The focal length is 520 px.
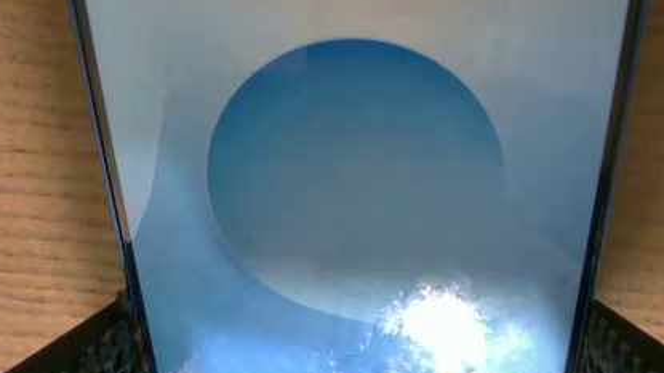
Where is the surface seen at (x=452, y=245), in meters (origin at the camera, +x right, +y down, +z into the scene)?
(0.018, 0.009, 0.079)

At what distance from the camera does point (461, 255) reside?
80 millimetres

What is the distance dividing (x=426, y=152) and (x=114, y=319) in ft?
0.186

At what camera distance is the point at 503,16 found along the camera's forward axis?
65 mm

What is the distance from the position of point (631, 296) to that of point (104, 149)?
9.3 centimetres

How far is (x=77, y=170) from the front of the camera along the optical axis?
0.088 metres

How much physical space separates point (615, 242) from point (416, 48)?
0.052 m

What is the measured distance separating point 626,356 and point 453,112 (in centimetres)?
4.3

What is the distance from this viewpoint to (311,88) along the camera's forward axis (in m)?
0.071

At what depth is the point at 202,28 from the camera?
68 millimetres

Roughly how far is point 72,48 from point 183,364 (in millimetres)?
55

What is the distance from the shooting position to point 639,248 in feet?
0.290

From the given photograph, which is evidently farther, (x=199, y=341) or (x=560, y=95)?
(x=199, y=341)

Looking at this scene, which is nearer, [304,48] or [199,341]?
[304,48]

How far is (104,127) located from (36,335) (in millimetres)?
52

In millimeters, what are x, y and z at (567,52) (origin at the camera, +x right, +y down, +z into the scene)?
(31, -18, 66)

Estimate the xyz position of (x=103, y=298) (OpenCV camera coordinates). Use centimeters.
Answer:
(-4.2, 2.0, 9.9)

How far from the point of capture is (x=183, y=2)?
67mm

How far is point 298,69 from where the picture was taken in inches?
2.75

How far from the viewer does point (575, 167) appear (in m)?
0.073
